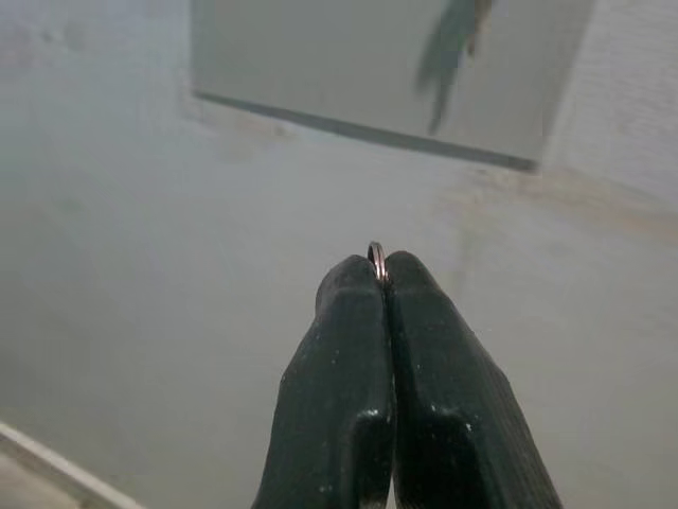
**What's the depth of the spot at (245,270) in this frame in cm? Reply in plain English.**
Looks like 41.7 centimeters.

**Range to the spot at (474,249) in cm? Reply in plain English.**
The depth is 32.8 centimeters.

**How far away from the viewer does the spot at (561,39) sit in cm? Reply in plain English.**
About 26.0 centimeters from the camera.

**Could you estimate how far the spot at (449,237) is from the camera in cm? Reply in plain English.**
That's 33.1 centimeters.

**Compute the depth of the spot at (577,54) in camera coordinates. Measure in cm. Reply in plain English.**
About 26.0 centimeters from the camera.

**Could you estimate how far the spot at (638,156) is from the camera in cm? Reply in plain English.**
Depth: 26.9 centimeters.

